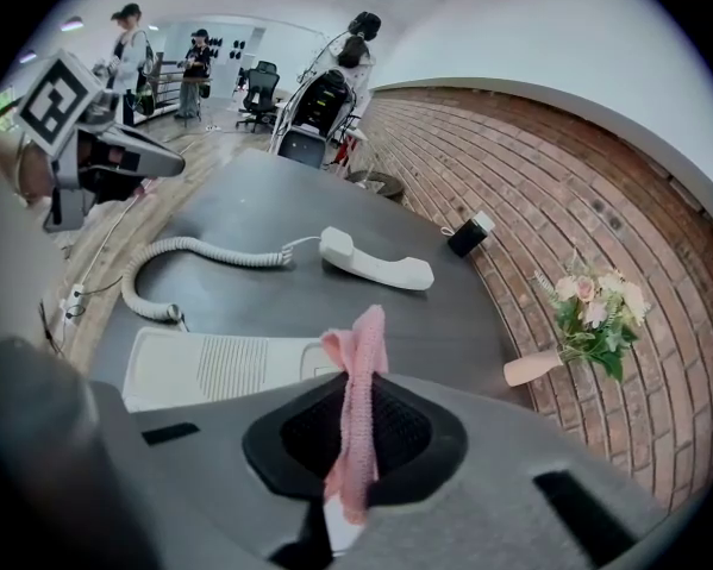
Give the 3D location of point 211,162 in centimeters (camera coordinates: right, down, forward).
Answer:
(-156.9, -131.3, 138.5)

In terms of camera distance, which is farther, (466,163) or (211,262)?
(466,163)

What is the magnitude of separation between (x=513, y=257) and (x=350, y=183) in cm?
57.0

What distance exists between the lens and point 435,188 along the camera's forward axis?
85.4cm

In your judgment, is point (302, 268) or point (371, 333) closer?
point (371, 333)

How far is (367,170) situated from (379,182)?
0.130 meters

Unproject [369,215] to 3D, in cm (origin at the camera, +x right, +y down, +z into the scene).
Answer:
(3.1, -16.8, 41.7)

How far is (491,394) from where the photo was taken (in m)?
0.263

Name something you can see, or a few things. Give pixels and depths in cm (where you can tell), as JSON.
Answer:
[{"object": "pink cloth", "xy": [357, 399], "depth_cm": 9.5}, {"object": "coiled cord", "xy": [181, 243]}]

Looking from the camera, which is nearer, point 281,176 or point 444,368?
point 444,368

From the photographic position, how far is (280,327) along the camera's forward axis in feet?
0.596

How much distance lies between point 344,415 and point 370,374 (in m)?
0.029

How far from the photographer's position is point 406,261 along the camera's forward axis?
30.1 cm

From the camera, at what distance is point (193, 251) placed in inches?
6.83

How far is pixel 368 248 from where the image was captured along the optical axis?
0.338 metres

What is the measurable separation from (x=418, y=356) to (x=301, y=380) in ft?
0.613

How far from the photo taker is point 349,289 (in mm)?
257

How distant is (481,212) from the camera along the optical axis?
487mm
